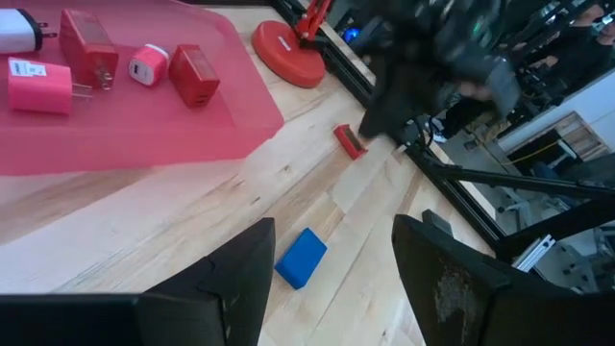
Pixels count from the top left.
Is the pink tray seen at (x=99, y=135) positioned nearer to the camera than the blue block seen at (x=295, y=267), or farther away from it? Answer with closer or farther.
Closer.
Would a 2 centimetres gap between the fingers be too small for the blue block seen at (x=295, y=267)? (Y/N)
Y.
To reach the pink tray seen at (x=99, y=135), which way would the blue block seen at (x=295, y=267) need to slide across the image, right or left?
Left.
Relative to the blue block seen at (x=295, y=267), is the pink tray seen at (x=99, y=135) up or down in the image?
Up.
